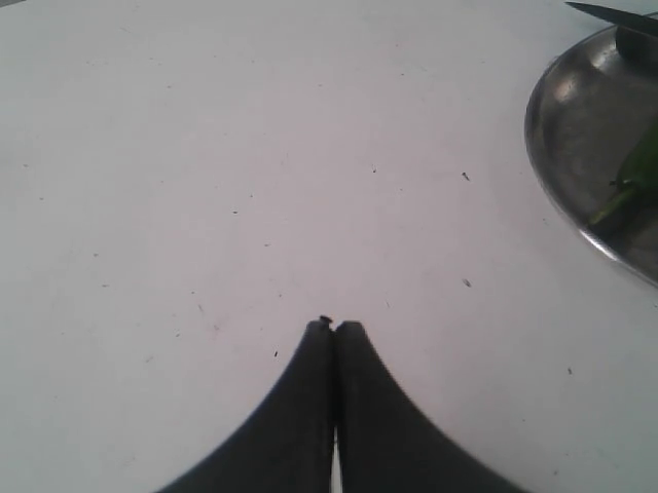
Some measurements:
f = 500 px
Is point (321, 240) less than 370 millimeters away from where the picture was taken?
Yes.
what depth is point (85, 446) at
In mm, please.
217 millimeters.
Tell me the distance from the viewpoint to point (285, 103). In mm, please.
368 millimeters.
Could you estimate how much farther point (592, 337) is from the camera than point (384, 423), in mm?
135 millimeters.
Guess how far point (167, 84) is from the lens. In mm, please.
417 millimeters.
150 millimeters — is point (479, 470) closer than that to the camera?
Yes.
